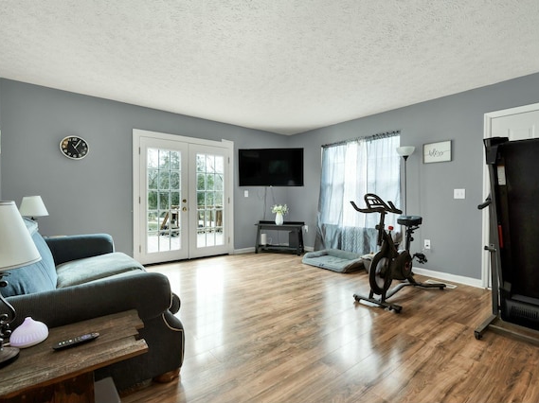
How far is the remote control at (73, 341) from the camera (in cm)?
110.1
